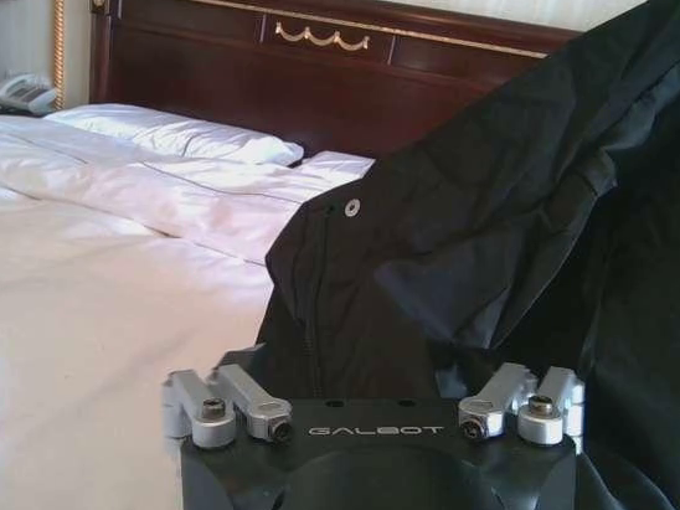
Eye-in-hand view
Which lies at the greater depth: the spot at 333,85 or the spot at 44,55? the spot at 44,55
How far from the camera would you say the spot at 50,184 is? approximately 93.5 centimetres
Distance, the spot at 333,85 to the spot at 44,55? approximately 134.1 centimetres
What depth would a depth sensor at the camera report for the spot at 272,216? approximately 87.7 centimetres
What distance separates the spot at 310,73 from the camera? approximately 176.9 centimetres
